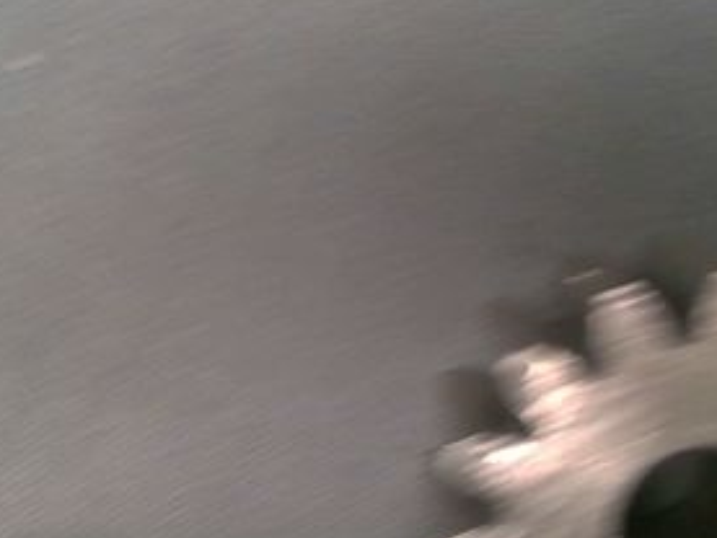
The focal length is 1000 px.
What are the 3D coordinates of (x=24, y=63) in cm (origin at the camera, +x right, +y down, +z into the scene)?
(-3.3, -2.0, 9.9)

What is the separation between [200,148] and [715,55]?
50 mm

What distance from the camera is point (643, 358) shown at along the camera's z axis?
0.248 ft

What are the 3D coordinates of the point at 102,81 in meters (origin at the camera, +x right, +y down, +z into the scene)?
(-0.025, -0.018, 0.099)

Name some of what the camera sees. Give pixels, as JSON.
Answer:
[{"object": "smaller gear", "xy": [705, 523]}]

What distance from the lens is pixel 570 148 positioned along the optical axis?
97 mm

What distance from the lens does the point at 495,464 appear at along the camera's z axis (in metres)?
0.079

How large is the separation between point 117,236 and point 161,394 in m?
0.017

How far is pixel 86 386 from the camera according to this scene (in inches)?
4.05

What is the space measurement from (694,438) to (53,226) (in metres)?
0.064

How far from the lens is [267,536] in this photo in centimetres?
10.4

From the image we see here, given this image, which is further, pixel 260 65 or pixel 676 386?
pixel 260 65

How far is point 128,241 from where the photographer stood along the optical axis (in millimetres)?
101

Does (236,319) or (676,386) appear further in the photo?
(236,319)

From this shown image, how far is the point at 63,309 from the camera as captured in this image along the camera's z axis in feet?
0.334

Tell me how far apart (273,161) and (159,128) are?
1.2cm

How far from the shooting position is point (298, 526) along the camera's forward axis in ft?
0.341
